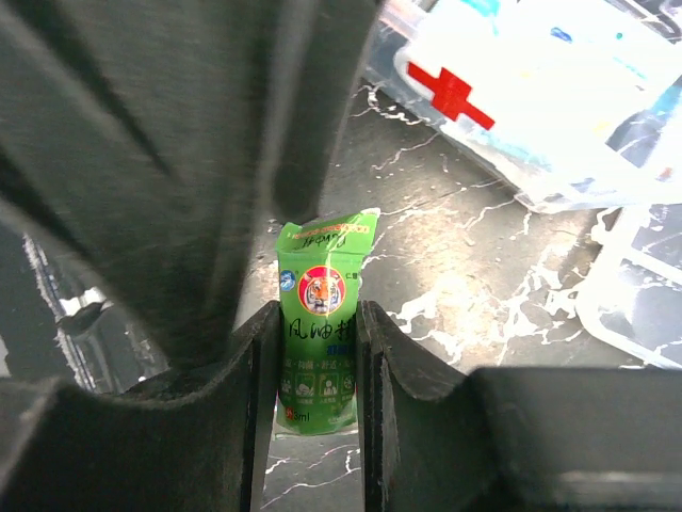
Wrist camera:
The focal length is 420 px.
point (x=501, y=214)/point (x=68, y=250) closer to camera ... Point (x=68, y=250)
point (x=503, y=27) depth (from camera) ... 25cm
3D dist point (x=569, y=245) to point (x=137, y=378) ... 32cm
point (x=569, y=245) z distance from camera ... 28cm
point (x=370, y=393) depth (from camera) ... 9cm
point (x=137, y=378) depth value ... 31cm
